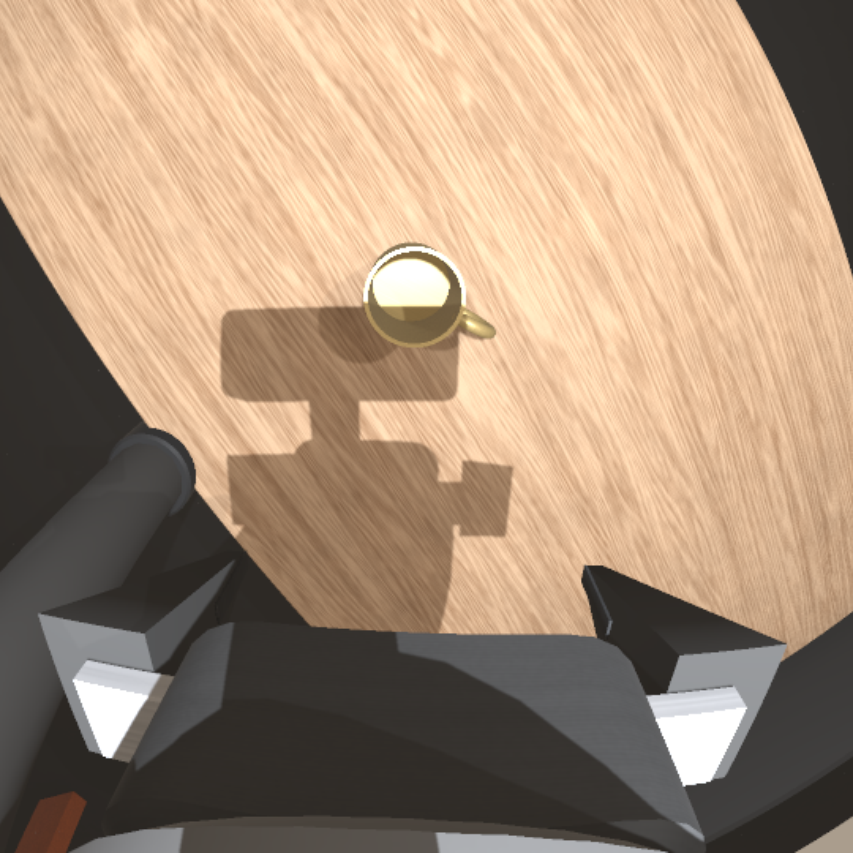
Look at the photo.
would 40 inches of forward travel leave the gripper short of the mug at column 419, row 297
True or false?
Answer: false
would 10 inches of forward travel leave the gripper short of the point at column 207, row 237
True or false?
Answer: true
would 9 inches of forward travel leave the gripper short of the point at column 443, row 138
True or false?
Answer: true
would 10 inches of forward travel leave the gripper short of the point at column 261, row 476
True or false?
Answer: true
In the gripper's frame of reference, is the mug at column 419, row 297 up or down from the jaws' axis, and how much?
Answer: up 1.0 inches
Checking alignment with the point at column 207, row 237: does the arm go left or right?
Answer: left
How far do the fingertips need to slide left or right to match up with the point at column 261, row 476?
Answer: left 6.1 inches
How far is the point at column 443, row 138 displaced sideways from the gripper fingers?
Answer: right 0.6 inches
